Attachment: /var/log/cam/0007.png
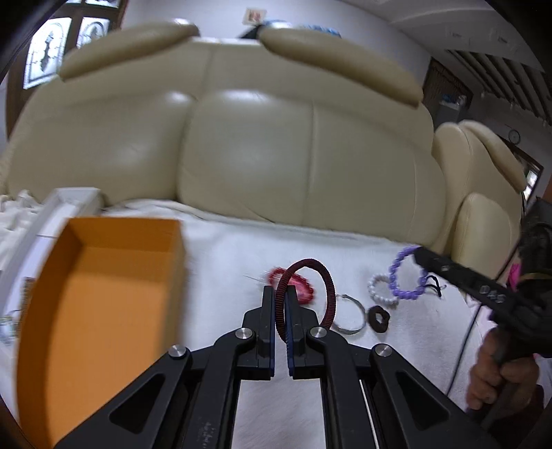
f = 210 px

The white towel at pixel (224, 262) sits 29 centimeters from the camera.
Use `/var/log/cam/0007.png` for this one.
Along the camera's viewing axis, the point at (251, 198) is 36 centimeters out.
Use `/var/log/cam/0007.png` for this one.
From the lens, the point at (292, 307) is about 10 centimeters away.
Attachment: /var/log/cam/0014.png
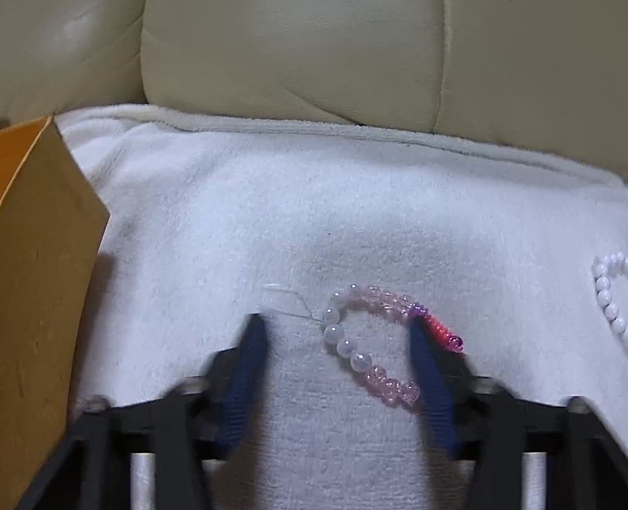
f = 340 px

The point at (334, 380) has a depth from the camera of 11 centimeters.
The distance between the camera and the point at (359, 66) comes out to 19 centimeters.
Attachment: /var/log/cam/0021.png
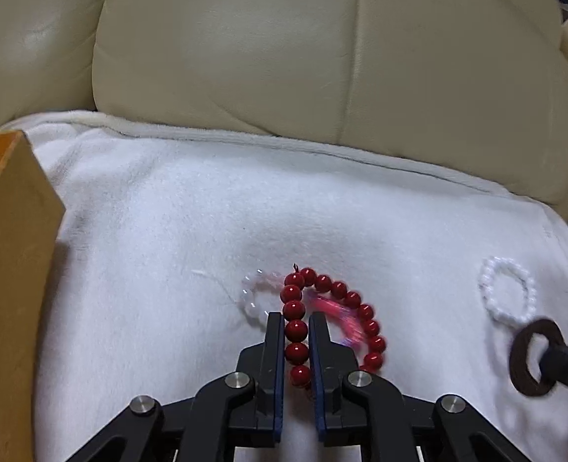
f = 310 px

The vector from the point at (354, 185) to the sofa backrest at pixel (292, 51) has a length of 12 centimeters.
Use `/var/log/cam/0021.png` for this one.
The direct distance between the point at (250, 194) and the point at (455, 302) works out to 15 centimeters.
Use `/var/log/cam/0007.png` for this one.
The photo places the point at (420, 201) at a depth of 42 centimeters.
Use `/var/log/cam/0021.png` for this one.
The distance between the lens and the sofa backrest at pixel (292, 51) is 21 centimeters.
